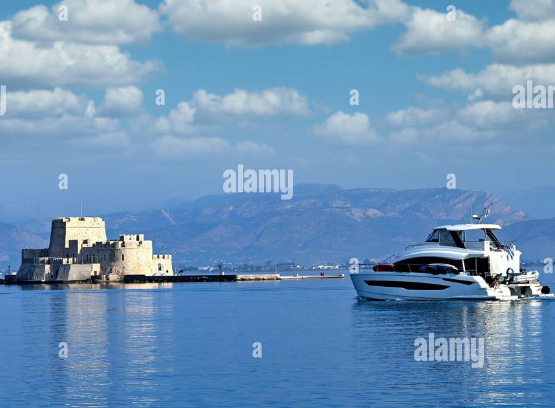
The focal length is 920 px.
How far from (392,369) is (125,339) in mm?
18817

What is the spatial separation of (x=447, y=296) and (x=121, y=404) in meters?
48.2

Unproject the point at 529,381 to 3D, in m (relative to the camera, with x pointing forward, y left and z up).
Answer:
(29.96, -8.14, -5.72)

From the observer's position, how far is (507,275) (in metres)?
74.1

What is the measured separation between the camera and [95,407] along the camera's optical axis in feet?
82.2

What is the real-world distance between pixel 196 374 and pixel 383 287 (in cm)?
4389

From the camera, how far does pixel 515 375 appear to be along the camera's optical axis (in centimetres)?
3148

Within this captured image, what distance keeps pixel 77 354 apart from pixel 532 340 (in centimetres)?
2073

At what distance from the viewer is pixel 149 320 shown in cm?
6055

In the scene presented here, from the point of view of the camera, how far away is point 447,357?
36.2 metres

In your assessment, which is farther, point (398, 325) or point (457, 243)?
point (457, 243)

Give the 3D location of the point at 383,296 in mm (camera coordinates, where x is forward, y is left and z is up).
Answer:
(74631, -8531, -7496)

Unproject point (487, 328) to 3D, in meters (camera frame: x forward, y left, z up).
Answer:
(50.38, -11.41, -6.77)

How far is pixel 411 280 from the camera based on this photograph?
72.0 metres

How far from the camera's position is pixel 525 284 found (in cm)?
7551

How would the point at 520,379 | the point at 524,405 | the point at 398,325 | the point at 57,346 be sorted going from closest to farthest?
the point at 524,405 < the point at 520,379 < the point at 57,346 < the point at 398,325

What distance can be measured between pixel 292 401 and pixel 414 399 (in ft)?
11.3

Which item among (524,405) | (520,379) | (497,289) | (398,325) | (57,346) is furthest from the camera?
(497,289)

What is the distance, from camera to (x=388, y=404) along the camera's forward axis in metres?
24.8

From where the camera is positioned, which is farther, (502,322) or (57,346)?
(502,322)

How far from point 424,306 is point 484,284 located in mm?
4907

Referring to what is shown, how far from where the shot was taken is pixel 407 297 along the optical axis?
238 ft

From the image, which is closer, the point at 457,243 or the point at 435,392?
the point at 435,392
